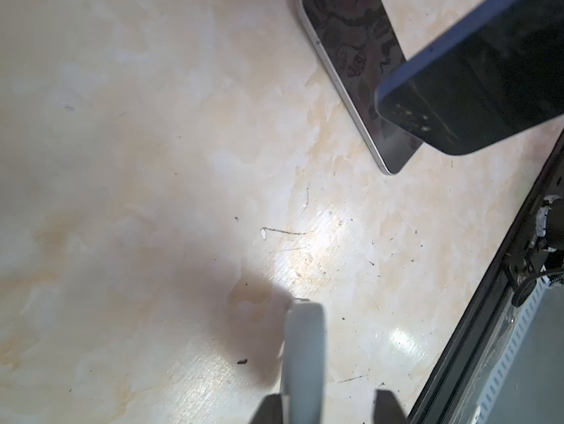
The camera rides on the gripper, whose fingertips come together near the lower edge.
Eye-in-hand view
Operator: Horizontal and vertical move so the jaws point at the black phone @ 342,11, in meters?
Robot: right 0.013; up 0.115
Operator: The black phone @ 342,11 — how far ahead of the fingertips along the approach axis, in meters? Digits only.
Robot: 0.216
